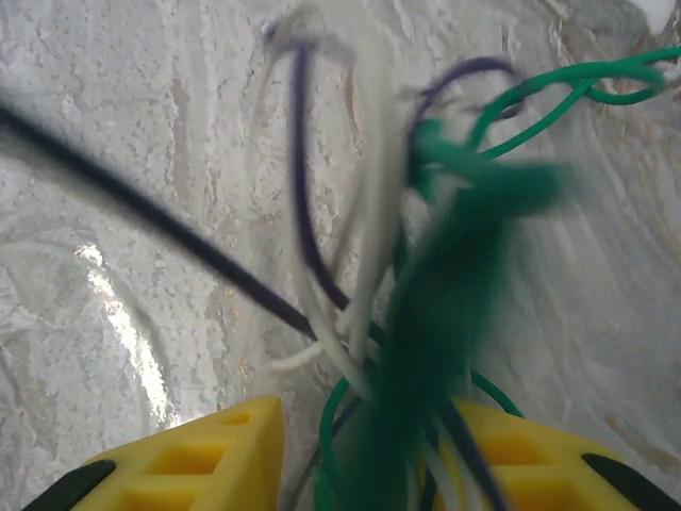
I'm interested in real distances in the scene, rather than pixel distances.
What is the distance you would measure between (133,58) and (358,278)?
0.106 m

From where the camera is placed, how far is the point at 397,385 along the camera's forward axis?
11.3cm

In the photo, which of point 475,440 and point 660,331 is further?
point 660,331

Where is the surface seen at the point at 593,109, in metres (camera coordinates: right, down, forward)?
(0.084, -0.049, 0.137)

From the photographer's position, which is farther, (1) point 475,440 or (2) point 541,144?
(2) point 541,144

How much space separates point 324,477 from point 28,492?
81 millimetres

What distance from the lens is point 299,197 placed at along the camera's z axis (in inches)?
5.12

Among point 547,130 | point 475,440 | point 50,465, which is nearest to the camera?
point 475,440

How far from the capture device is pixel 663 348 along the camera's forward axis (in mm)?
122

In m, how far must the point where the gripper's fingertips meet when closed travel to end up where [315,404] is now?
0.027

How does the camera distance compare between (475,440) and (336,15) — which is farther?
(336,15)

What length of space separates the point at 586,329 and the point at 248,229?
0.106 metres

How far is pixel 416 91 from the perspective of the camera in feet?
0.451

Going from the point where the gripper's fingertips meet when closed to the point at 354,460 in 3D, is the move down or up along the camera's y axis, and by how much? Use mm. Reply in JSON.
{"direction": "down", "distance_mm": 19}

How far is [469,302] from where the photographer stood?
0.398ft

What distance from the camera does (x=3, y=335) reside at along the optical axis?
12.1 cm

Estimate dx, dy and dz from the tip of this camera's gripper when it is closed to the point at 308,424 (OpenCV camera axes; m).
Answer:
(-0.011, 0.012, 0.024)

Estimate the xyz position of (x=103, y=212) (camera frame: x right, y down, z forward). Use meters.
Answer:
(-0.074, -0.014, 0.129)

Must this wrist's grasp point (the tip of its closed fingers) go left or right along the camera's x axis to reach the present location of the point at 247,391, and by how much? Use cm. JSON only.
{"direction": "left", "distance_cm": 2.8}

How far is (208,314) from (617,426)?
12.3 cm

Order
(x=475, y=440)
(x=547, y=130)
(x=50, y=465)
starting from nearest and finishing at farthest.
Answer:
(x=475, y=440) → (x=50, y=465) → (x=547, y=130)

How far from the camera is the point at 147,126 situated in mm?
134

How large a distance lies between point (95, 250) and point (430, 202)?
104 mm

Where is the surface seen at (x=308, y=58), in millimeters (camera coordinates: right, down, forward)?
(-11, -67, 140)

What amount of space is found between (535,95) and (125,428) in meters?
0.164

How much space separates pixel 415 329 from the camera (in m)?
0.117

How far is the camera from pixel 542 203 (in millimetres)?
130
